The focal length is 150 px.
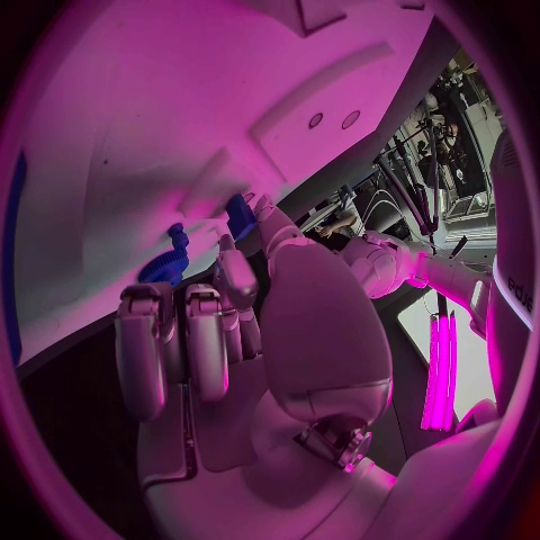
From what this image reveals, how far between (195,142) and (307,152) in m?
0.105

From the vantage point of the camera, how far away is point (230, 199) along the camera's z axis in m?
0.120

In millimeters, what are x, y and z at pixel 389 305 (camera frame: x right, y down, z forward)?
(2034, 462, 1977)

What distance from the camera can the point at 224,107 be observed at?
0.175 feet

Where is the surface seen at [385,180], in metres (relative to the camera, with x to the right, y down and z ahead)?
(1.062, -0.640, 1.012)

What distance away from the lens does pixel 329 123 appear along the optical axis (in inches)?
3.68

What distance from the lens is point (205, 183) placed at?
0.086 metres

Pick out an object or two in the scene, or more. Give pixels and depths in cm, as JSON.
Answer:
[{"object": "gear", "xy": [167, 267], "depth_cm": 13.4}]

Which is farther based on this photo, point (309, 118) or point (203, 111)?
point (309, 118)

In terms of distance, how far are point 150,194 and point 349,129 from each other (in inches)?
7.11

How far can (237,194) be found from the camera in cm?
11.9

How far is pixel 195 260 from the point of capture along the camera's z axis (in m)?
0.217

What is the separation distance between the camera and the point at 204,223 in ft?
0.465

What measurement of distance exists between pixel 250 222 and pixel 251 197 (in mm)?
42

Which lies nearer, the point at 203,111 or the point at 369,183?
the point at 203,111

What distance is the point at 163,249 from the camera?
0.413ft

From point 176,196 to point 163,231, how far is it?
34mm

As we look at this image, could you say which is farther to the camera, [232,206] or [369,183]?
[369,183]
